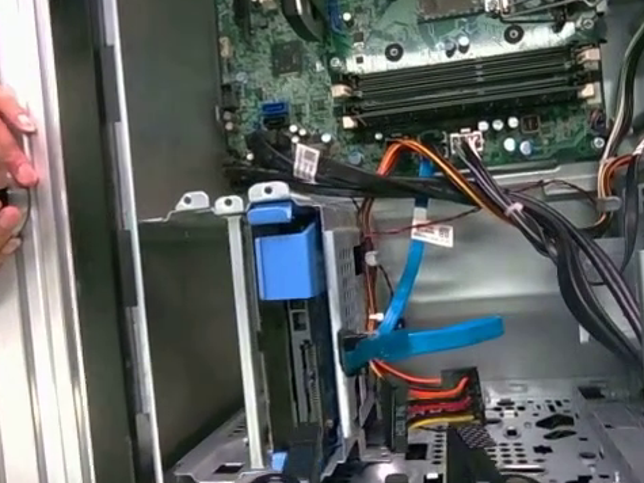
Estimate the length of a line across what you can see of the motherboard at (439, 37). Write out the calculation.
True size ≈ 24.5 cm
Endpoints: (220, 37), (602, 37)
Size in pixels = 602 - 220 = 382 px
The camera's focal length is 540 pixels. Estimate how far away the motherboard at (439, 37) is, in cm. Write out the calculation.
Distance from the camera = focal length * true size / size in pixels = 540 * 24.5 / 382 = 34.6 cm
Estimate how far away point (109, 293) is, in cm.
21.6
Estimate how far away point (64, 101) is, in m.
0.217
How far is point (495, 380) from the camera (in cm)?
35.9
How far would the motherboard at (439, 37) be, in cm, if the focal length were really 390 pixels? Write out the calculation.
Distance from the camera = focal length * true size / size in pixels = 390 * 24.5 / 382 = 25.0 cm
